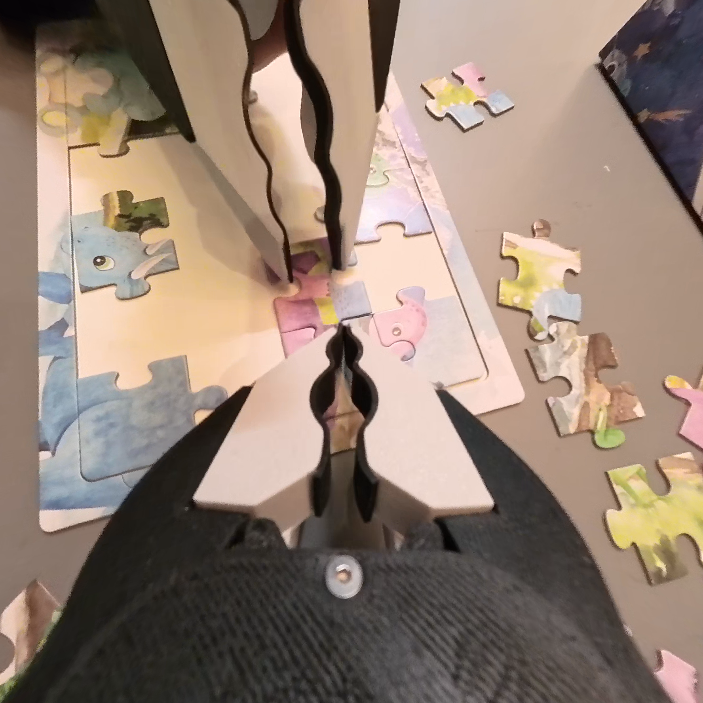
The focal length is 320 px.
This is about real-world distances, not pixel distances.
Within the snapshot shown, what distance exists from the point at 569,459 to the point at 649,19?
283mm

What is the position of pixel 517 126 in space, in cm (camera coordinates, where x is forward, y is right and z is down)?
(21.4, 10.9, -14.7)

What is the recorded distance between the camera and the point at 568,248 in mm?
188

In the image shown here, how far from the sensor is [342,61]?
11.4cm

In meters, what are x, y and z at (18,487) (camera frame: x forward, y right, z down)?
(0.127, -0.136, 0.056)

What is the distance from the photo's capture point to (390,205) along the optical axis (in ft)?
0.607

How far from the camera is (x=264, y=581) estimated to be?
48 mm

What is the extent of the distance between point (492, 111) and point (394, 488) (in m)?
0.251

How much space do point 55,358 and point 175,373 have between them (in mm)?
54

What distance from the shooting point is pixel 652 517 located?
5.74 inches

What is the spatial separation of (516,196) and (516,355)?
0.102 metres

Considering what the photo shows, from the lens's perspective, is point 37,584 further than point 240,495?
Yes

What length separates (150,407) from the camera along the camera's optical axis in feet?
0.461

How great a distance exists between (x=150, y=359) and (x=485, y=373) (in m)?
0.162

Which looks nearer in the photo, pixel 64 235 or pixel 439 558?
pixel 439 558

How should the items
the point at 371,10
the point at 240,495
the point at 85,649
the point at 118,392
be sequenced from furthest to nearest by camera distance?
the point at 118,392
the point at 371,10
the point at 240,495
the point at 85,649

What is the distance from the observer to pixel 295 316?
0.159 m

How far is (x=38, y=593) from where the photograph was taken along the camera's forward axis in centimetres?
11.7

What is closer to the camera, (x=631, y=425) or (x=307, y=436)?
(x=307, y=436)

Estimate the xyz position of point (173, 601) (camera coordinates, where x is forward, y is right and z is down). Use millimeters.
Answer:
(46, -26, 37)

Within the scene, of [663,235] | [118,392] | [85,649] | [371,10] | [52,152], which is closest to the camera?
[85,649]

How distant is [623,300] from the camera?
18.1 centimetres

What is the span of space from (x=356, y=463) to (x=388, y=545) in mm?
80
